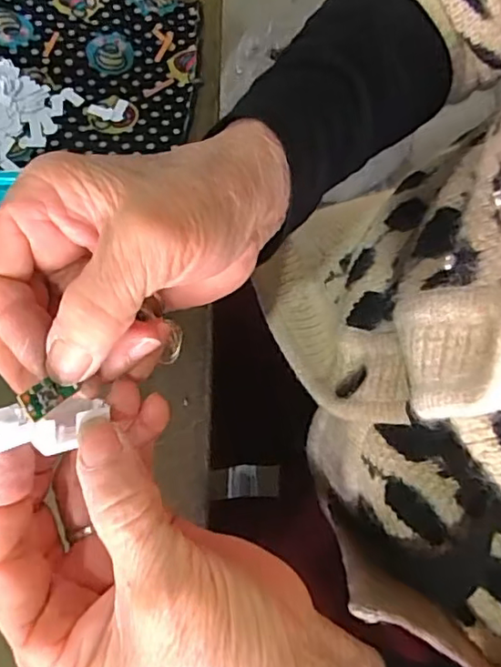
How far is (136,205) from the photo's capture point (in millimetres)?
171

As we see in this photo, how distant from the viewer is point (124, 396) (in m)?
0.206

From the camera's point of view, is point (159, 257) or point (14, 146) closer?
point (159, 257)

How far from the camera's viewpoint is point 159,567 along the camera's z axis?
0.174 m

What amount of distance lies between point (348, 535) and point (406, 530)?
35mm

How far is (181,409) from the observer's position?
29.5cm

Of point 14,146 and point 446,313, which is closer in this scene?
point 446,313

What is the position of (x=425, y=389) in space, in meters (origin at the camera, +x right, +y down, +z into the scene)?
(0.065, 0.020, 0.235)

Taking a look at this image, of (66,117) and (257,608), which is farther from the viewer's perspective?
(66,117)

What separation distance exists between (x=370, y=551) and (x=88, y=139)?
0.284m

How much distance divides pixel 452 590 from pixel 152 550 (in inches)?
6.83

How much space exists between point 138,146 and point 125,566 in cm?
25.2

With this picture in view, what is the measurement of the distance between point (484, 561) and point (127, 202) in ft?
0.763

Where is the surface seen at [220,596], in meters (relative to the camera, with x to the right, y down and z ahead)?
(-0.010, 0.077, 0.178)

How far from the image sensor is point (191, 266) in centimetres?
18.0

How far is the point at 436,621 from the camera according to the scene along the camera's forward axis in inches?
11.94

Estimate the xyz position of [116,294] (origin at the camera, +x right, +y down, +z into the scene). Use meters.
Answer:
(-0.041, -0.012, 0.168)

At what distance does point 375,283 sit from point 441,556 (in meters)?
0.143

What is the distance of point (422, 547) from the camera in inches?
11.83

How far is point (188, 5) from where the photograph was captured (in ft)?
1.280

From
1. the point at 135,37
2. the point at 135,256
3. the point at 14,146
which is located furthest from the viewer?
the point at 135,37

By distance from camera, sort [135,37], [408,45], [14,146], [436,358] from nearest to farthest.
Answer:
[436,358]
[408,45]
[14,146]
[135,37]

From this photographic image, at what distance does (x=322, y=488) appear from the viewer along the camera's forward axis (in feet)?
1.213
